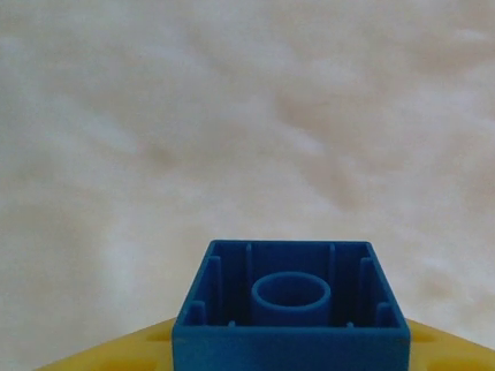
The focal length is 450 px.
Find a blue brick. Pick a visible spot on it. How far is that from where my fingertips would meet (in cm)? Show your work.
Where the fingertips would meet: at (289, 337), depth ≈ 9.4 cm
Blue brick: at (289, 335), depth ≈ 6.0 cm
Ahead = object depth - fingertip depth = 6.0 - 9.4 = -3.4 cm
Right of the fingertips ≈ 0.0 cm
Down from the fingertips ≈ -1.3 cm
Total distance = √(ahead² + right² + down²) = √((-3.4)² + 0.0² + (-1.3)²) = 3.6 cm
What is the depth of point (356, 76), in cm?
17.6
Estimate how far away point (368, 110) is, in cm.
17.8
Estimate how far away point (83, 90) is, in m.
0.151
